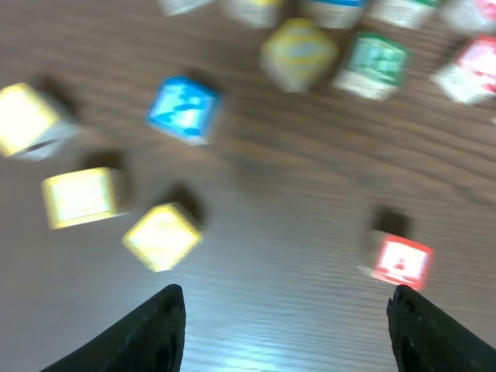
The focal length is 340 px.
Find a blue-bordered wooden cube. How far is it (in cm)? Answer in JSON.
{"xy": [182, 113], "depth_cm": 20.1}
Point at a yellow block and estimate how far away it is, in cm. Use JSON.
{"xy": [79, 191], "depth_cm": 19.3}
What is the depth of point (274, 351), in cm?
23.5
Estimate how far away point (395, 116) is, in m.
0.248
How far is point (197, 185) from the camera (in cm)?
23.1
